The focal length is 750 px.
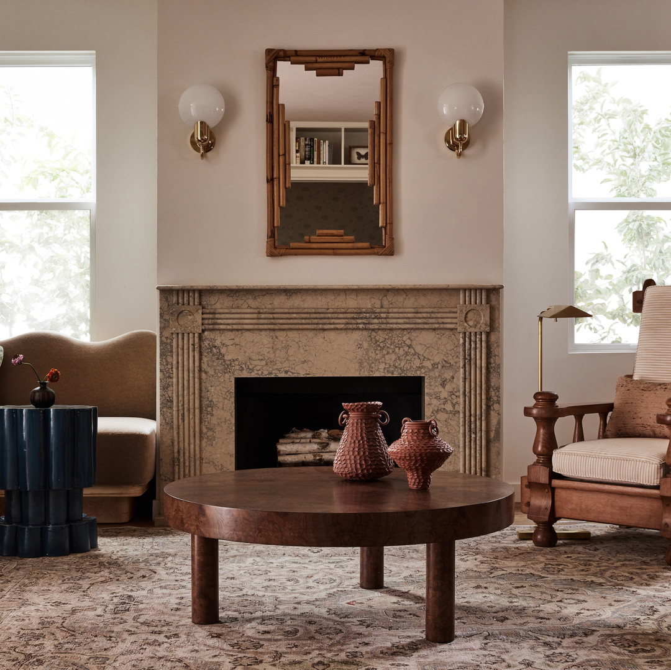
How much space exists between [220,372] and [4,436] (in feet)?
3.84

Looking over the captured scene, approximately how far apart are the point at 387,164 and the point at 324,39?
0.75 metres

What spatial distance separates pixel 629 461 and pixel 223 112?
2575mm

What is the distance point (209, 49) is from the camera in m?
3.96

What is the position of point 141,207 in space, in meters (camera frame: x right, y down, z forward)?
(-1.20, -0.79, 4.65)

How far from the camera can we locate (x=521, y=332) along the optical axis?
459 cm

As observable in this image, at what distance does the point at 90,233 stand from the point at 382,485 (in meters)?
3.13

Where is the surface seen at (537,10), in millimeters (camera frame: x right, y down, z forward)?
(1247, -2010, 4629)

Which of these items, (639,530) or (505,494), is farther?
(639,530)

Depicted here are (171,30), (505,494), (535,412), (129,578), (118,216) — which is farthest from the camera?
(118,216)

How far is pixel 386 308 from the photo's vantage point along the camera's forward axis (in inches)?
156

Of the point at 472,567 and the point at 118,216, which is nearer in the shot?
the point at 472,567

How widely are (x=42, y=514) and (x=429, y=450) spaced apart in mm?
1796

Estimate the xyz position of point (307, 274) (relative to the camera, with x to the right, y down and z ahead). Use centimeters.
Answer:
(-15, -32, 395)

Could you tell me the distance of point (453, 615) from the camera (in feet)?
6.79

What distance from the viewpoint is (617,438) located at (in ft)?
11.3

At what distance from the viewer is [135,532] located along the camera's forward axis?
362cm

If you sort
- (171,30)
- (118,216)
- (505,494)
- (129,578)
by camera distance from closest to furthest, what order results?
(505,494)
(129,578)
(171,30)
(118,216)

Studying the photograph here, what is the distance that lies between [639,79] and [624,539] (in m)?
2.93

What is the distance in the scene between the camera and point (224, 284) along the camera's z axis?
3.91 m

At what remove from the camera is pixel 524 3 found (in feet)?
15.2

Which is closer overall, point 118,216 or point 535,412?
point 535,412

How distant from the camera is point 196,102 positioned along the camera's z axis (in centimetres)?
379
